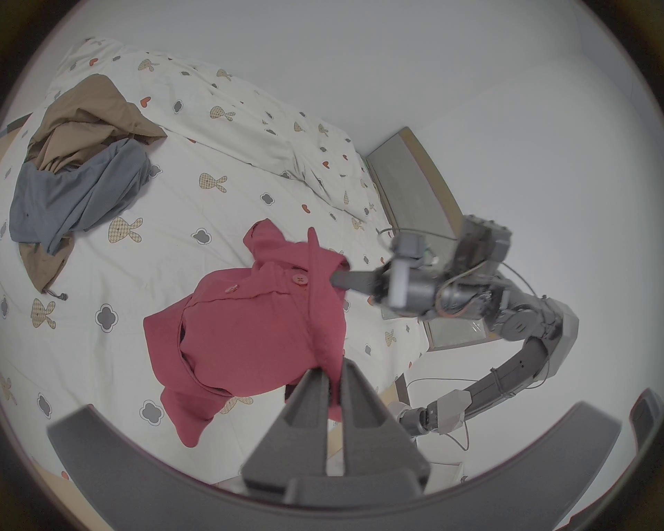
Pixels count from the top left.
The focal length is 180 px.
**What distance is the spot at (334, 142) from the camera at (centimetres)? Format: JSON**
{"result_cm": 90.5}

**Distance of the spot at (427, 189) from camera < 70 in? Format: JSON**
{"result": true}

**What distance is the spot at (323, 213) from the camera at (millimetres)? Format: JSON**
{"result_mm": 684}

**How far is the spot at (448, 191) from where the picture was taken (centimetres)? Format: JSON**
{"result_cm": 95.8}

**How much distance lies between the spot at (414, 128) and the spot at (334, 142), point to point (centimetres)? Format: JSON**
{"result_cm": 73.1}

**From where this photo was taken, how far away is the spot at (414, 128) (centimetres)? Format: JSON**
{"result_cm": 108.5}

